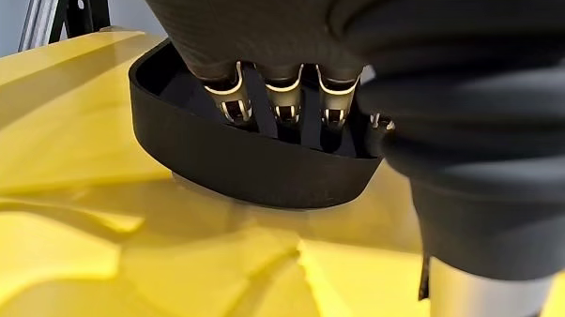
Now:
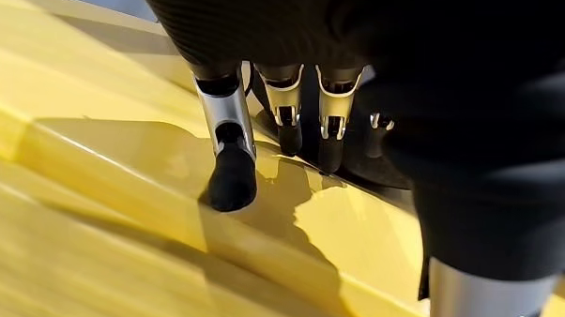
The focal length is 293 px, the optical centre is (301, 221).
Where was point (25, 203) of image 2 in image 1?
out of view
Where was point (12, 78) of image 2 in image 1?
out of view
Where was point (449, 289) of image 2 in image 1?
on the gripper
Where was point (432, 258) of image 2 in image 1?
on the gripper
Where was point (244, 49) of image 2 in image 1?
on the gripper
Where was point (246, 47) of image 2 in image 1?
on the gripper
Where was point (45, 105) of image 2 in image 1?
out of view
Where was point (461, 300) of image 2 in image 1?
on the gripper
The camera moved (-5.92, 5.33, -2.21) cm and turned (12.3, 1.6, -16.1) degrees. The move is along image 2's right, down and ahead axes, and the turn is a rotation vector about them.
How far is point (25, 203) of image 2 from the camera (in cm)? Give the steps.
Same point in image 1: out of view, so can't triangulate
Depth ≈ 8.5 cm
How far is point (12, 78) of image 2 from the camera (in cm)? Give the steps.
Same point in image 1: out of view, so can't triangulate
Depth ≈ 10.5 cm
